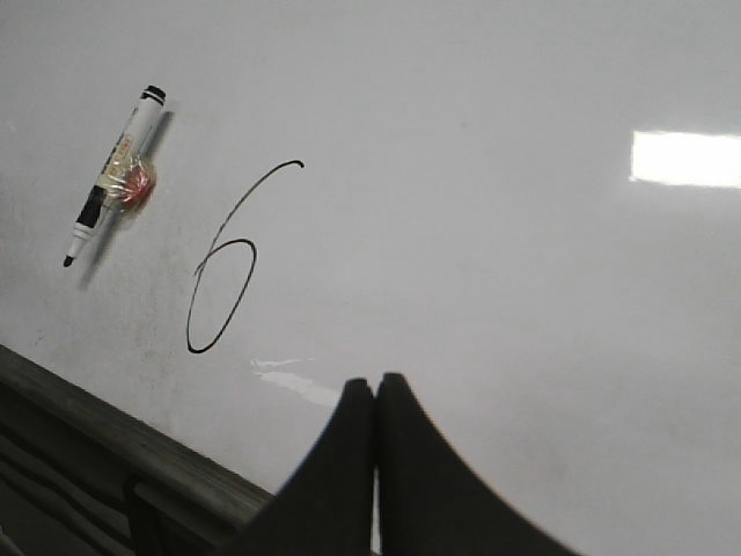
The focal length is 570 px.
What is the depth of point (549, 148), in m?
0.265
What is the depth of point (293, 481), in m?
0.077
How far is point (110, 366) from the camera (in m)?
0.368
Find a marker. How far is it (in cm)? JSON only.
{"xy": [140, 124], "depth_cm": 40.8}
